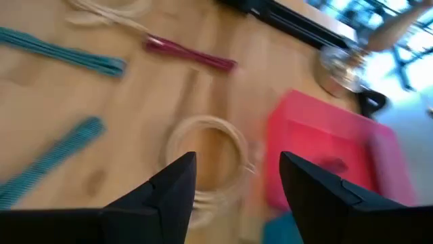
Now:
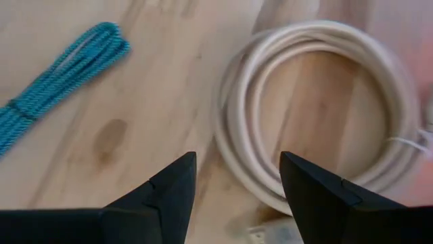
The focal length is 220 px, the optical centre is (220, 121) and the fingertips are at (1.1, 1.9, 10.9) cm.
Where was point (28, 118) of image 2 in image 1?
[42, 173]
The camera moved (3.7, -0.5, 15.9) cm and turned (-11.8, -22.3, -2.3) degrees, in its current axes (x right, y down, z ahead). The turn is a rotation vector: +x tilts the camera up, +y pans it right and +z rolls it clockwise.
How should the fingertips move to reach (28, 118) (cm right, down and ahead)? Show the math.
Same point in image 1: (42, 173)
Lens distortion: small
Without the rotation = (42, 173) rotated by (11.8, 22.3, 2.3) degrees = (156, 117)
Disparity in x = 156 - 28 = 128 px
Pixels from centre = 156 - 220 = -64 px
Depth = (focal length * move right - pixels from centre * move ahead) / disparity = (220 * 3.7 - (-64) * 15.9) / 128 = (814 - (-1017.6)) / 128 = 1831.6 / 128 = 14.3 cm
Right of the camera ≈ -12.7 cm
Down from the camera ≈ -0.2 cm
Offset = (right, down, depth) - fingertips = (-12.7, -0.2, 14.3) - (1.1, 1.9, 10.9) = (-13.8, -2.1, 3.4) cm
If I closed now, would that point be between the fingertips? no
